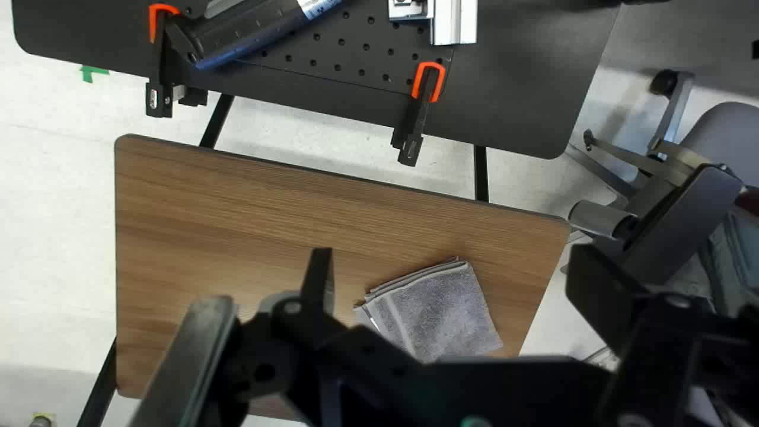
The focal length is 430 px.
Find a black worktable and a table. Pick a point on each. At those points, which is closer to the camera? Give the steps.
Black worktable: pixel (516, 113), depth ≈ 54.5 cm
Table: pixel (238, 220), depth ≈ 61.8 cm
Depths: 54.5 < 61.8
Closer to the camera: black worktable
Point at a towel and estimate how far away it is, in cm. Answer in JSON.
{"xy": [442, 308], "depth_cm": 65.5}
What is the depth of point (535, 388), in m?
0.088
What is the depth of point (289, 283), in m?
0.657
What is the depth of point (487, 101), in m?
0.539
